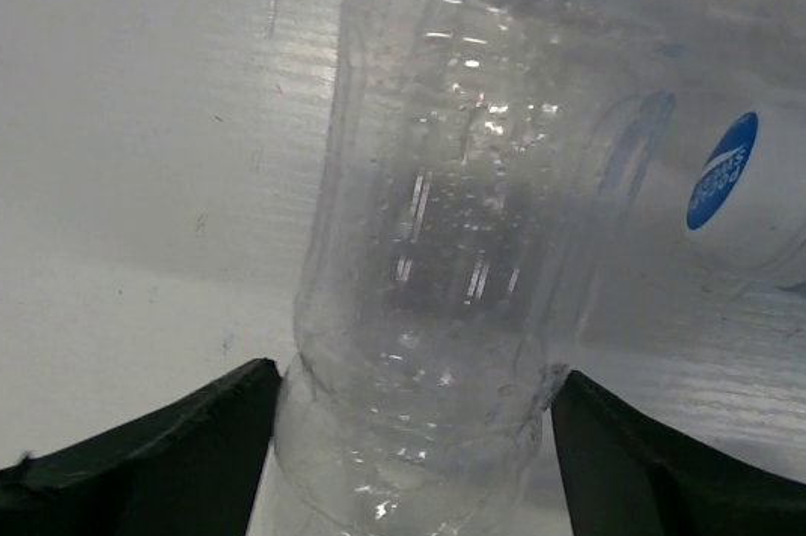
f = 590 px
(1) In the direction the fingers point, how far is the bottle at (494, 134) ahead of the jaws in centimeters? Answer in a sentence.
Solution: The axial distance from the jaws to the bottle at (494, 134) is 4.3 centimeters.
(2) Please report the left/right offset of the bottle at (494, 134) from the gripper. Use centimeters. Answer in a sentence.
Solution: Measured left/right from the fingertips, the bottle at (494, 134) sits 2.0 centimeters to the right.
